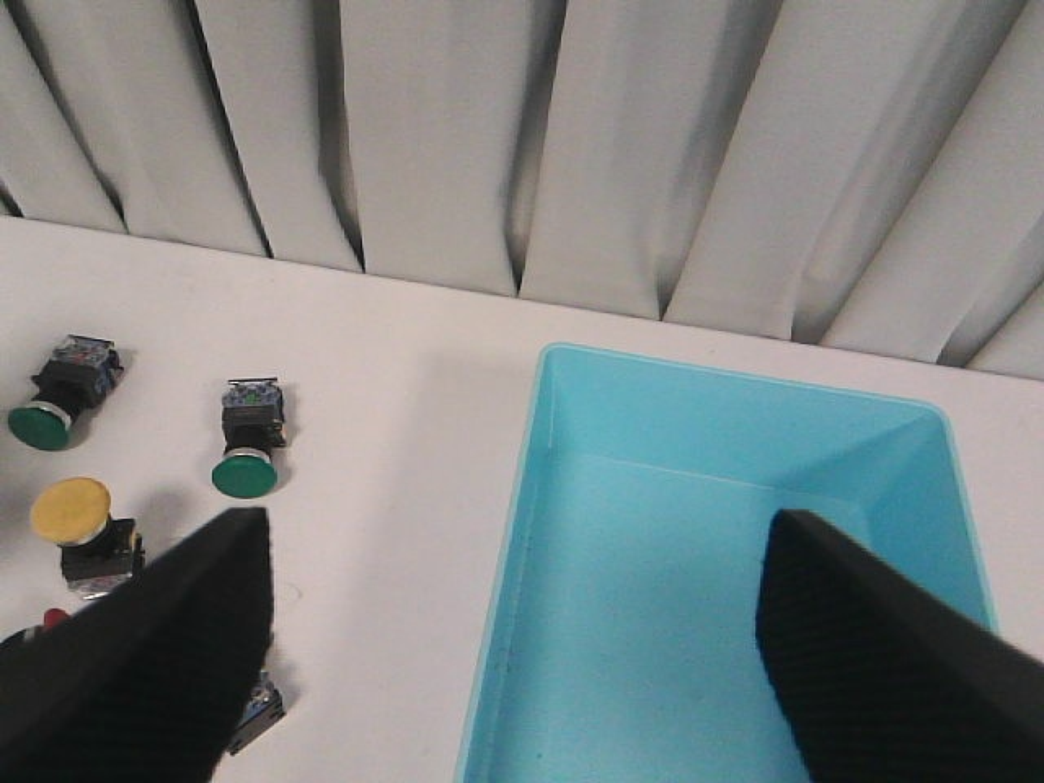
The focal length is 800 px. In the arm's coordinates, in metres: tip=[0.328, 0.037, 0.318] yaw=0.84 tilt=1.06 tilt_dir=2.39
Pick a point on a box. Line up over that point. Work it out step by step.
Box: pixel (622, 676)
Where the gripper would land: below the image
Offset right in the image ≈ 0.065 m
Offset up in the image ≈ 0.110 m
Image right, in the arm's axes = (cos(yaw), sin(yaw)) = (cos(0.84), sin(0.84)) = (0.667, 0.745)
Image up, in the arm's axes = (-sin(yaw), cos(yaw)) = (-0.745, 0.667)
Move = offset right × image right + offset up × image up = 0.065 × (0.667, 0.745) + 0.110 × (-0.745, 0.667) = (-0.039, 0.122) m
New position = tip + move = (0.328, 0.037) + (-0.039, 0.122) = (0.289, 0.159) m
Distance to move = √((-0.039)² + 0.122²) = 0.128 m
Lined up to begin with (within 0.02 m)? 0.128 ≥ 0.02, so no
